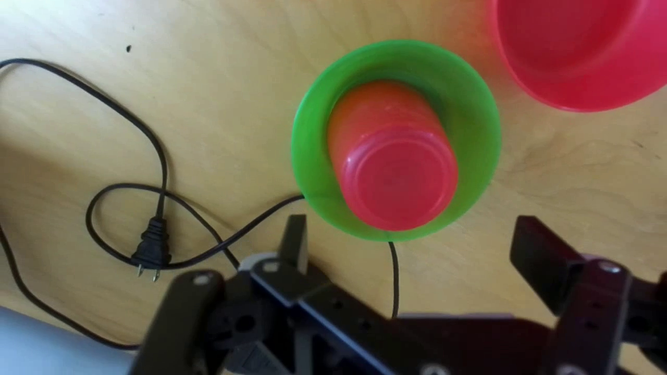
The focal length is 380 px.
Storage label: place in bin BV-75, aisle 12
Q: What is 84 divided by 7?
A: 12
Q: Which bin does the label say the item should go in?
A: BV-75
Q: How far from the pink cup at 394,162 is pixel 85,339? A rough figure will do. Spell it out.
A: Thirteen inches.
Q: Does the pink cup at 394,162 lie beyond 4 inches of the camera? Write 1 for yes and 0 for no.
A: 1
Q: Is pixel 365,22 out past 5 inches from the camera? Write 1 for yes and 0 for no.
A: 1
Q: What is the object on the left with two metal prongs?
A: It is an electrical plug.
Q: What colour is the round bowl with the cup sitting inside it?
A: The bowl is green.
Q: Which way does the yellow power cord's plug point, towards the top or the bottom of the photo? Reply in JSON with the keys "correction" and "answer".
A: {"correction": "The power cord is black, not yellow.", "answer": "bottom"}
